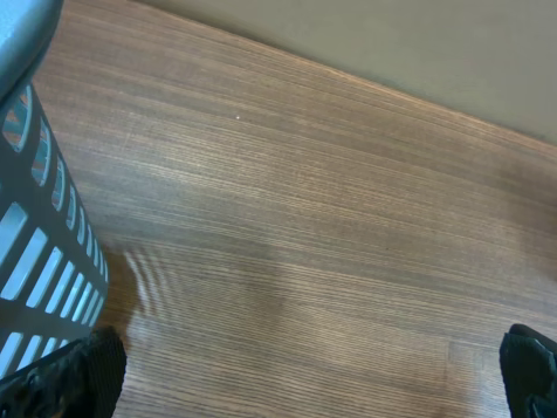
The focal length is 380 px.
tool tip to the grey slatted basket @ (23,268) along axis ... 1.9 inches
the grey slatted basket @ (23,268) left/right of gripper ... Left
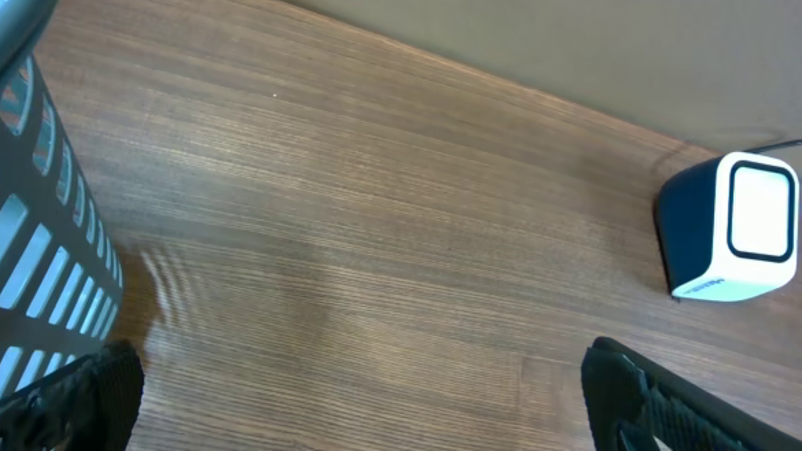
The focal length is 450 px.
tool tip to the grey slatted basket @ (23,270) along axis ... 1.8 inches
the grey slatted basket @ (23,270) left/right of gripper ... Left
